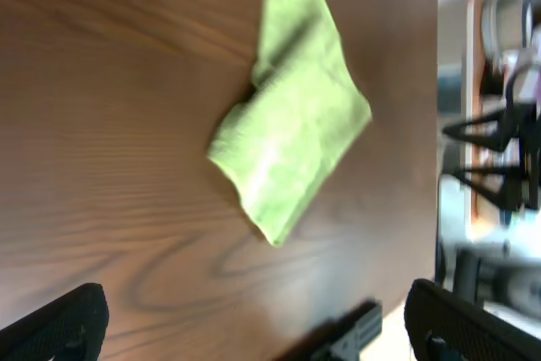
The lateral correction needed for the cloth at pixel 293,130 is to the right.
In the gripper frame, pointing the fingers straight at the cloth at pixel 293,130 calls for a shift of 0.055 metres right and 0.056 metres down.
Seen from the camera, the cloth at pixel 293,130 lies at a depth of 0.426 metres.
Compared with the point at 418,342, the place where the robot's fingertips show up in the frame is higher.
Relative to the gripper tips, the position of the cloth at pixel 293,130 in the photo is higher.
